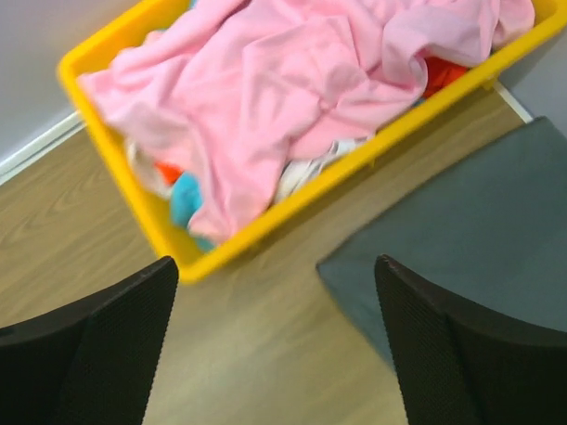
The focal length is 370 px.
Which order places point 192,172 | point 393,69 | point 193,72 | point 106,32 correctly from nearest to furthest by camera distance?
1. point 393,69
2. point 193,72
3. point 192,172
4. point 106,32

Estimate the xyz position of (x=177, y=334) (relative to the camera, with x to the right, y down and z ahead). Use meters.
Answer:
(-0.096, 0.111, 0.330)

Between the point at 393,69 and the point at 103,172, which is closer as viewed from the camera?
the point at 393,69

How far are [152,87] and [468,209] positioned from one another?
0.882ft

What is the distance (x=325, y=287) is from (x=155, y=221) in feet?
0.50

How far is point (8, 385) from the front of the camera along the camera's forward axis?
62mm

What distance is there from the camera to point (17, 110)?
36.9cm

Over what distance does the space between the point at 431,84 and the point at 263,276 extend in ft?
0.69

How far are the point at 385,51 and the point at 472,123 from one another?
130 millimetres

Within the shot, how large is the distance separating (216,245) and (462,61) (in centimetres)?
23.5

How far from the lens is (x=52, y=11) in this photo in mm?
311

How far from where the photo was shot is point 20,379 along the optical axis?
0.07 meters

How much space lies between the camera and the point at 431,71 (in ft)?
0.91

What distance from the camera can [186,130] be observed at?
284 millimetres

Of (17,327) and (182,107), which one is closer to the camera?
(17,327)

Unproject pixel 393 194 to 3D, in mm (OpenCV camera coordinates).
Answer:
(98, -16, 324)

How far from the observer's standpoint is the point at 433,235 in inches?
11.38

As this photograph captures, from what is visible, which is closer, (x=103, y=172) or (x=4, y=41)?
(x=4, y=41)

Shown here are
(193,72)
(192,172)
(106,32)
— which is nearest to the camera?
(193,72)

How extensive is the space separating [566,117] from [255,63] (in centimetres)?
29.2

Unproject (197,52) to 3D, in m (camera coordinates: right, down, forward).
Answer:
(-0.068, -0.126, 0.288)

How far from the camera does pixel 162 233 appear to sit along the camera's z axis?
28.8cm

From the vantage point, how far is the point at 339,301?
0.29 m
